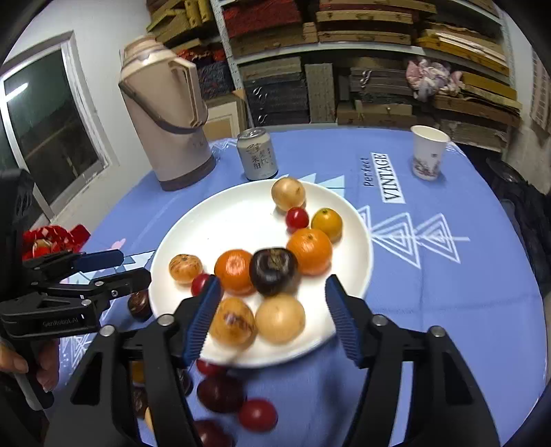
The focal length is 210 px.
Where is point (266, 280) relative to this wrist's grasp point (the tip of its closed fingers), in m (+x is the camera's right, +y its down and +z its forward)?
(-0.006, 0.009, 0.046)

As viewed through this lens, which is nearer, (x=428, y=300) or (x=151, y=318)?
(x=428, y=300)

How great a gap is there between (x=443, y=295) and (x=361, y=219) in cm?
13.0

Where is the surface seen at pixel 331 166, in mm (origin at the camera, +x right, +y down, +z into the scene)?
(112, -114, 383)

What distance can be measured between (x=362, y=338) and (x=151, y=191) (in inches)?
22.16

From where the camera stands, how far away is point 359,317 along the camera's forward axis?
0.08m

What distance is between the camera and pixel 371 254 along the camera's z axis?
7.32 inches

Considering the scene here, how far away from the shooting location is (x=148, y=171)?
1.34 metres

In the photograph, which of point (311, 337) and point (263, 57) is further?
point (263, 57)

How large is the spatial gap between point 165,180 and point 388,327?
501mm

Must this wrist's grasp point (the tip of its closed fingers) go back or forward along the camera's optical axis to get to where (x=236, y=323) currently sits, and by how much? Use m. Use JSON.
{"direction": "forward", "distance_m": 0.023}

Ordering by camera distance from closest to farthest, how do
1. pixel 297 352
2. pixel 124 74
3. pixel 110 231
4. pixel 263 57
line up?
pixel 297 352
pixel 124 74
pixel 110 231
pixel 263 57

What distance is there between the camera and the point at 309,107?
115.5cm

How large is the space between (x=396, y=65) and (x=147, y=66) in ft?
4.20

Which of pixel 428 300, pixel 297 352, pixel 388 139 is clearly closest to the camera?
pixel 297 352

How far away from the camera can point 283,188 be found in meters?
0.27

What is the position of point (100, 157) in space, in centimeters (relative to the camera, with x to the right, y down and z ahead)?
(-116.6, -46.5, 102.6)

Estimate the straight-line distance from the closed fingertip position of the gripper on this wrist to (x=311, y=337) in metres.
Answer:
0.07

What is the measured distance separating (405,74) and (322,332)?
132.2 cm

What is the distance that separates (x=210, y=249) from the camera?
10.93 inches

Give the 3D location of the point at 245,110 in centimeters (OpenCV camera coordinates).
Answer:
(-17.5, -75.9, 122.7)

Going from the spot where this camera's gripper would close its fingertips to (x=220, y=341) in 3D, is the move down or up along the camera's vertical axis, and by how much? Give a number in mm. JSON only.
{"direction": "down", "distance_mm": 59}

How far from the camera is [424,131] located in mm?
277

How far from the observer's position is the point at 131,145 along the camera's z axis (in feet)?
3.83

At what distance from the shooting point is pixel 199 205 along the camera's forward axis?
306 mm

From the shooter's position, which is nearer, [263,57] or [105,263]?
[105,263]

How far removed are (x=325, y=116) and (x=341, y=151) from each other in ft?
3.05
